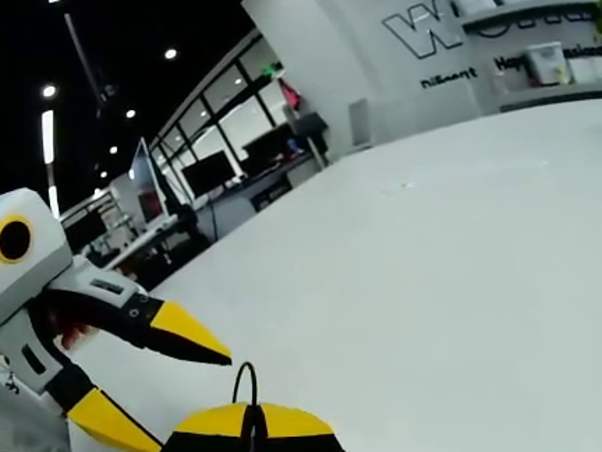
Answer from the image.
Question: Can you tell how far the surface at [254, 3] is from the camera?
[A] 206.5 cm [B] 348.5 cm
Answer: [A]

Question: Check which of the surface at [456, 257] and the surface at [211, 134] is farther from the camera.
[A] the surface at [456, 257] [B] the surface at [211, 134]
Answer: [B]

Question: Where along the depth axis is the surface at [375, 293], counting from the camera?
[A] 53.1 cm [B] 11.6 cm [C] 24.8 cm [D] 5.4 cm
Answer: [C]

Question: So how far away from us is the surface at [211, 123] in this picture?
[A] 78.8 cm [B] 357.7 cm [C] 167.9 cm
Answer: [B]

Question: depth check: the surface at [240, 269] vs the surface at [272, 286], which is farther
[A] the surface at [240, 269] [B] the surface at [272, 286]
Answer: [A]

